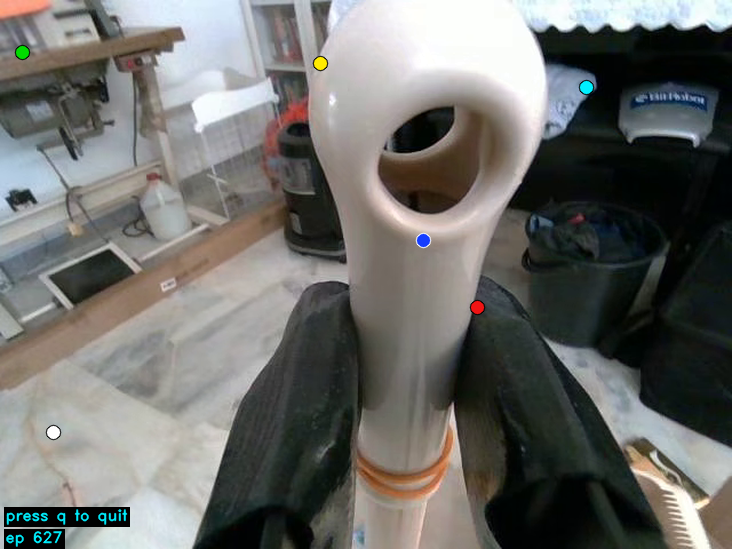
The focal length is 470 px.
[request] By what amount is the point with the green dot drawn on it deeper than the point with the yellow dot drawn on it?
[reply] 1124 millimeters
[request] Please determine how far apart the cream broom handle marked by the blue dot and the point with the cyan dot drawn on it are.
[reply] 1206 millimeters
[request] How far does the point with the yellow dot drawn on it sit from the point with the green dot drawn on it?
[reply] 1524 millimeters
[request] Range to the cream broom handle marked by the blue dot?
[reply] 63 millimeters
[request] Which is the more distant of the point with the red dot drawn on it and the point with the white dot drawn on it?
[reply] the point with the white dot drawn on it
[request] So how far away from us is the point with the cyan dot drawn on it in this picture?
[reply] 1078 millimeters
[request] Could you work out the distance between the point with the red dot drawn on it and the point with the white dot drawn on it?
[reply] 1220 millimeters
